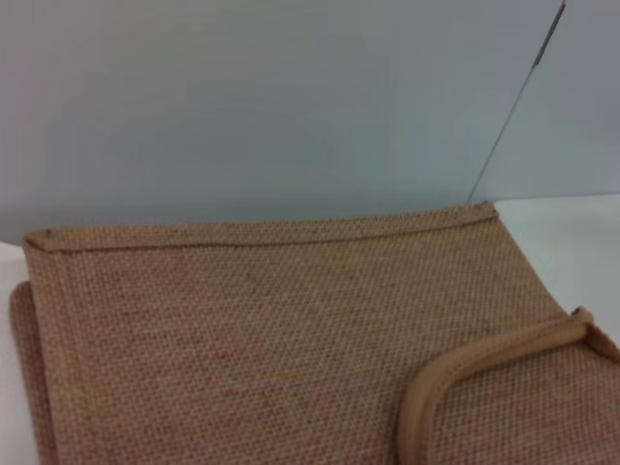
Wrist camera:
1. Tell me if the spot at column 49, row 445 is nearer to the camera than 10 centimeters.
No.
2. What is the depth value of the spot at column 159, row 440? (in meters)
Looks like 0.200 meters.
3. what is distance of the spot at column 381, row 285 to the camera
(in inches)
11.4 inches.
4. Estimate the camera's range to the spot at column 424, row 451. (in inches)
Looks like 8.6 inches.
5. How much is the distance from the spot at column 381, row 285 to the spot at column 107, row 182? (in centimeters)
Looks like 15.8 centimeters.
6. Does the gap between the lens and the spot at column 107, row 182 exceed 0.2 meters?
Yes.
